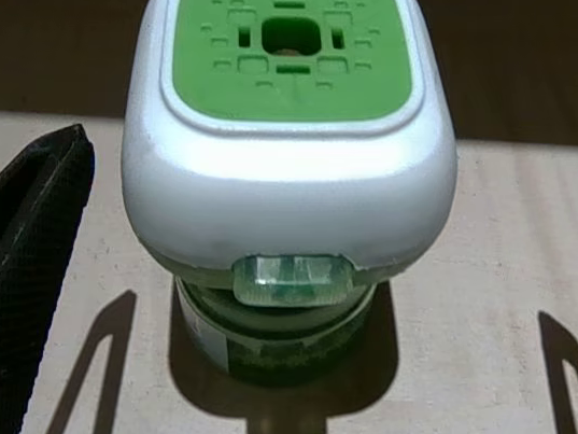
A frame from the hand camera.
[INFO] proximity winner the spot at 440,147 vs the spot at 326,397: The spot at 440,147
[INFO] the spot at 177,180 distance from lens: 9.6 cm
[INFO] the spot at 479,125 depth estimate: 21.3 cm
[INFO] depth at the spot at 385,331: 17.2 cm
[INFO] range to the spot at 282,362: 15.1 cm
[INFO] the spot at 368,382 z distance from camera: 16.4 cm
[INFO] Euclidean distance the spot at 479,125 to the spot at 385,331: 7.8 cm
